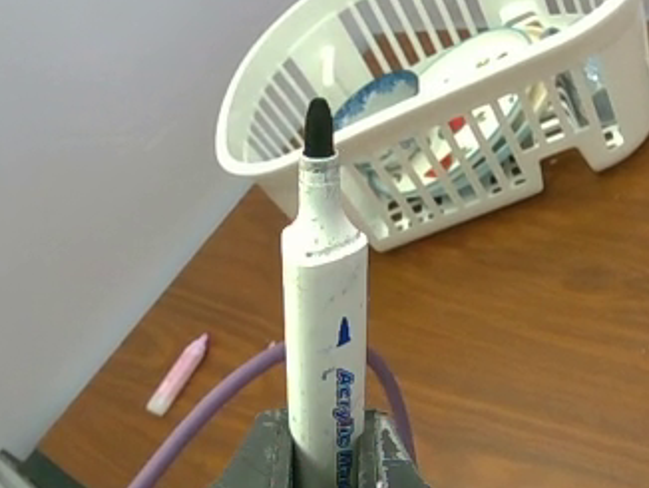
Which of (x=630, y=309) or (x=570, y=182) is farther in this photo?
(x=570, y=182)

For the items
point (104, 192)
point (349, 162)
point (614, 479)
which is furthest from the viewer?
point (104, 192)

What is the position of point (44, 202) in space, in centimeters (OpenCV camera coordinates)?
(-30.4, -4.4, 86.3)

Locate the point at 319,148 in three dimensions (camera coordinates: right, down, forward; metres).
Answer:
(-0.001, -0.013, 0.109)

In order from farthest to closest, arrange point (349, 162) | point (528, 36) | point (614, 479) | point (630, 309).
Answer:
1. point (528, 36)
2. point (349, 162)
3. point (630, 309)
4. point (614, 479)

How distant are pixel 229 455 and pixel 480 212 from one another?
1.054ft

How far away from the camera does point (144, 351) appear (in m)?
0.877

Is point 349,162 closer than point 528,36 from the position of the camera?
Yes

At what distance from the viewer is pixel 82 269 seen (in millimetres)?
905

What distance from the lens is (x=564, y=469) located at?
526 millimetres

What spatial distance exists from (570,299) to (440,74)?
356 millimetres

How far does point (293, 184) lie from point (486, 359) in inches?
8.85

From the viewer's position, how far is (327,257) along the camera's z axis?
0.113 m

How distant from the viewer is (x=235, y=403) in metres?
0.741

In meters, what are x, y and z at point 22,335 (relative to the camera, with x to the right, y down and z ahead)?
(-0.335, 0.102, 0.867)

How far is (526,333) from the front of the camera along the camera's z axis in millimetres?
625

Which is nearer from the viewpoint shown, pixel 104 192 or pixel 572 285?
pixel 572 285

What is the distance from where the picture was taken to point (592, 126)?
0.659 meters

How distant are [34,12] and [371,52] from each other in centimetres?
38.0

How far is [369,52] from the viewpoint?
0.974 m

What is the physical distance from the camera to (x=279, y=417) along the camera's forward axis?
136mm

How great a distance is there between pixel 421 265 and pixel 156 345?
0.322m

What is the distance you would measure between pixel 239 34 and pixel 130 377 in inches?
17.39
